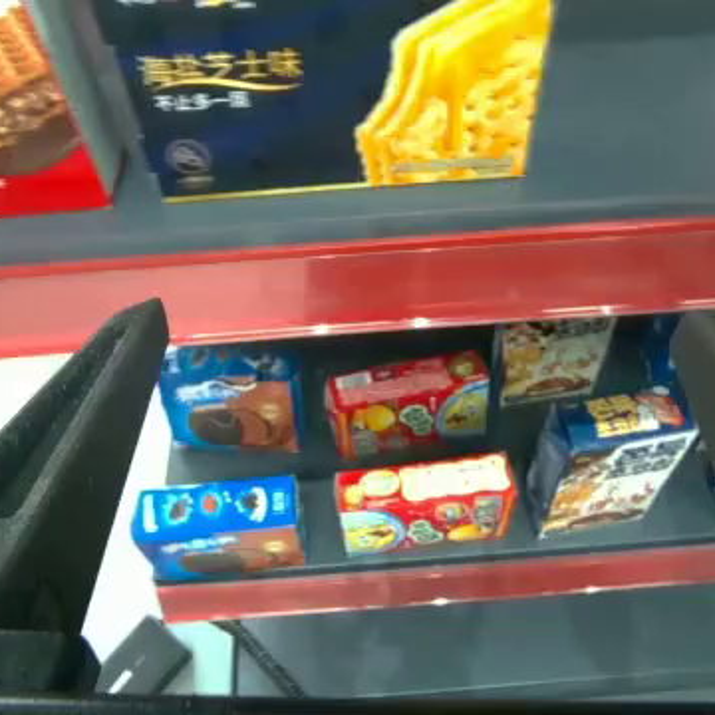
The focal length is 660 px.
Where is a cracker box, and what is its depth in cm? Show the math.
Pixel: (435, 503)
Opposite edges: (340, 514), (516, 493)
Apparent span = sqrt((516 - 340)^2 + (514 - 493)^2) = 177 px
Physical span ≈ 15.6 cm
Distance = focal length * physical span / apparent span = 660 * 15.6 / 177 = 58.2 cm
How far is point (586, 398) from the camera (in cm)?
60.9
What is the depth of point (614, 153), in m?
0.302
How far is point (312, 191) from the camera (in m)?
0.281
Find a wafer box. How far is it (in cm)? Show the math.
Pixel: (302, 96)
Opposite edges: (134, 100), (537, 100)
Apparent span = 537 - 134 = 403 px
Physical span ≈ 15.2 cm
Distance = focal length * physical span / apparent span = 660 * 15.2 / 403 = 24.9 cm
